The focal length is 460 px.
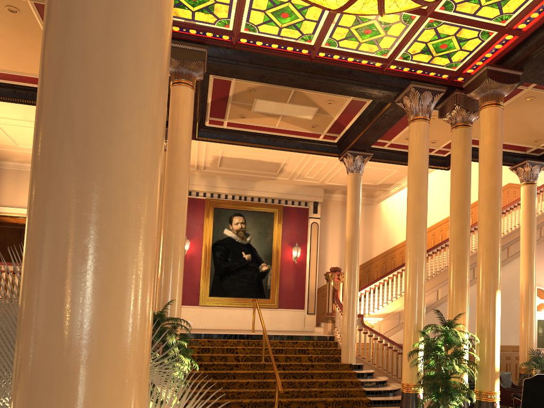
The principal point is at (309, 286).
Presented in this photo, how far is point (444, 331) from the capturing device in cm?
686

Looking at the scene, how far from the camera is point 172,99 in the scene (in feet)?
22.5

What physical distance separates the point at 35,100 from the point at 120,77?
9533 millimetres

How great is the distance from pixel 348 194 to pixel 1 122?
328 inches

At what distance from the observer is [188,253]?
14626 millimetres

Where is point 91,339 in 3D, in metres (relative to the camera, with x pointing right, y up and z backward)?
(-0.55, -0.14, -1.19)

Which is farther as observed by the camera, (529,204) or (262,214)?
(262,214)

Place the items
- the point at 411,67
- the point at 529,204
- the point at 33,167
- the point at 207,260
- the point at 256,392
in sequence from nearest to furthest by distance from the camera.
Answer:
the point at 33,167 → the point at 411,67 → the point at 256,392 → the point at 529,204 → the point at 207,260

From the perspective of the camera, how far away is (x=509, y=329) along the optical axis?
1333 cm

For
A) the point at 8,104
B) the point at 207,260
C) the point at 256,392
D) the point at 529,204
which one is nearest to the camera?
the point at 256,392

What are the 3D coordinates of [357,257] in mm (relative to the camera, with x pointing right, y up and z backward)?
(1133, 676, -10795)

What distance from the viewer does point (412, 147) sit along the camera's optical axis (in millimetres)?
7848

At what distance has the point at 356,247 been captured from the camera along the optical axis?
1080cm

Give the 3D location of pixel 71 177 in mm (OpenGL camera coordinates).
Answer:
(-616, 281, -1196)

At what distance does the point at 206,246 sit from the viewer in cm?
1471

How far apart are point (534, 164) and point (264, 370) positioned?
8.00m

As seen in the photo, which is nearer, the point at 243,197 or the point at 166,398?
the point at 166,398

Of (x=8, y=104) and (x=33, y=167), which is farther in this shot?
(x=8, y=104)

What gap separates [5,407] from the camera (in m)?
1.73

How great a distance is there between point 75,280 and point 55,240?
0.12 m

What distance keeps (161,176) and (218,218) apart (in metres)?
13.8

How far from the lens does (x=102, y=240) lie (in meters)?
1.21

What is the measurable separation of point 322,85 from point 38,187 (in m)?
7.41
